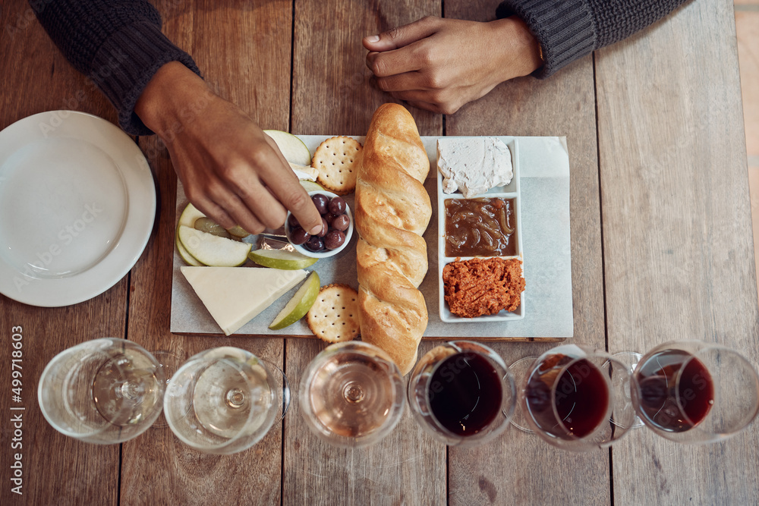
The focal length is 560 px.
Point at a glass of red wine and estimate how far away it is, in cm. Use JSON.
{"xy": [577, 397], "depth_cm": 44.6}
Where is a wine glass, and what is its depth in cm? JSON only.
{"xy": [102, 391], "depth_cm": 47.1}
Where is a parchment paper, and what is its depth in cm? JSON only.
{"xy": [535, 250], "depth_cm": 55.1}
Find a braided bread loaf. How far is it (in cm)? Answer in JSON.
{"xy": [392, 234], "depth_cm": 51.2}
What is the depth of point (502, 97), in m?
0.574
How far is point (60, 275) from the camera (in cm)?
54.8
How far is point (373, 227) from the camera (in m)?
0.514
